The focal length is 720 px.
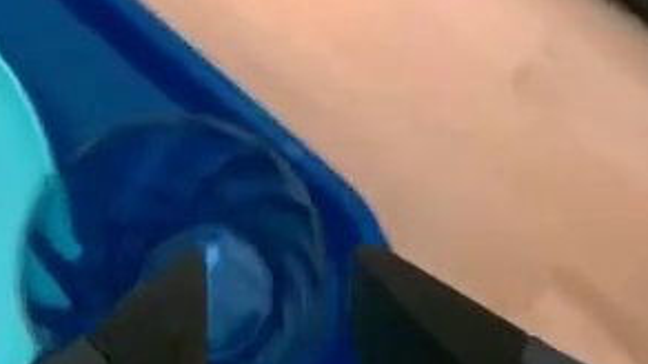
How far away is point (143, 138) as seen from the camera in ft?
1.022

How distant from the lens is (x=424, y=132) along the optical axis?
1.103ft

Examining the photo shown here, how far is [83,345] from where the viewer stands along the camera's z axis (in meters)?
0.070

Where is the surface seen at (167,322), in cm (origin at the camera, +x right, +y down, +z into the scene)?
(-1.7, 1.5, 7.6)

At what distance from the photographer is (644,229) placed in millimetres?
334

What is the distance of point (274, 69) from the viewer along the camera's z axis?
33.7 centimetres

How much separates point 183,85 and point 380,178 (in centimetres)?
10.0

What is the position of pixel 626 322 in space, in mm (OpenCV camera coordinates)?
(124, 58, 325)

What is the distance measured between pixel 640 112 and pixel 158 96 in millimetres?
218

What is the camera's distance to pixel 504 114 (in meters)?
0.340

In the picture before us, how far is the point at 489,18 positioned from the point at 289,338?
0.574 feet

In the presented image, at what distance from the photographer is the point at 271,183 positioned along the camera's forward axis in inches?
12.31

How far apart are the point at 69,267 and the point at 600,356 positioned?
0.225 meters

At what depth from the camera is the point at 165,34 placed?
325 millimetres

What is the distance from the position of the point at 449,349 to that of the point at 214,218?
245mm

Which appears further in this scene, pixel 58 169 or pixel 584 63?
pixel 584 63

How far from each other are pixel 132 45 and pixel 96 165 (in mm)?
63

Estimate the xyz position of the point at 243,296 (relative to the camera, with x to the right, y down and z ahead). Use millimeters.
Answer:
(-36, 49, 309)

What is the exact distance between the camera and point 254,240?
312 millimetres

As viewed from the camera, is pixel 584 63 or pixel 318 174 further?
pixel 584 63

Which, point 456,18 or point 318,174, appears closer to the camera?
point 318,174
